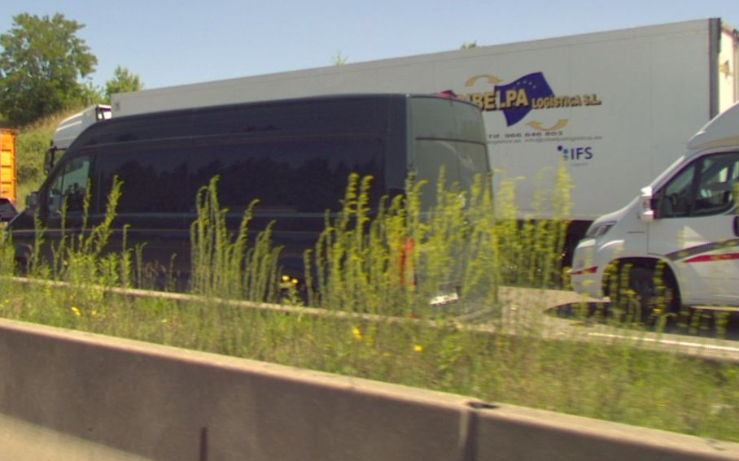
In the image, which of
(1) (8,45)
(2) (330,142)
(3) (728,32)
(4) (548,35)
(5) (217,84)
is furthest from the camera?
(1) (8,45)

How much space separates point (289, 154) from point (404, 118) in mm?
1247

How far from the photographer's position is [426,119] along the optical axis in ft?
23.2

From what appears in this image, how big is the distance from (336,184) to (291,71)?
969 cm

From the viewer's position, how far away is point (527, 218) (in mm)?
3661

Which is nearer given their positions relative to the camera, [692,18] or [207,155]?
[207,155]

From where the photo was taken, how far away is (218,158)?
26.9 feet

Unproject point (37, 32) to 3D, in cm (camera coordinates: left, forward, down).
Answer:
(2130, 4910, -1243)

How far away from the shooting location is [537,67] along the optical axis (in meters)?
14.0

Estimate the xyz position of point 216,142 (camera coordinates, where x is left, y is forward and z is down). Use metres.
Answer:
(1.58, 8.25, -0.88)

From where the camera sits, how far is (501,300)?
3631 millimetres

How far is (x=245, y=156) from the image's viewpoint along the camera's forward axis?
7998 mm

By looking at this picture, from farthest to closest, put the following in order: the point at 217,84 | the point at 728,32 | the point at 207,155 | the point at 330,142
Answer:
the point at 217,84, the point at 728,32, the point at 207,155, the point at 330,142

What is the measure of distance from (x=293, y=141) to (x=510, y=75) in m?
7.34

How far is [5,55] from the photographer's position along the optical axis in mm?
52291

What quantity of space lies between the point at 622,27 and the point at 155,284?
8.52 metres

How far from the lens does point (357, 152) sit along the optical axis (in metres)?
7.37

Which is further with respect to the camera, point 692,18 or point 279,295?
point 692,18

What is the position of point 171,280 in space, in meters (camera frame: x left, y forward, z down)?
(2.11, 8.50, 0.52)

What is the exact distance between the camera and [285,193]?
774cm

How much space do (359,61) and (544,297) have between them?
13.1 meters

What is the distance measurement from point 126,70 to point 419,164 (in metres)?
43.1
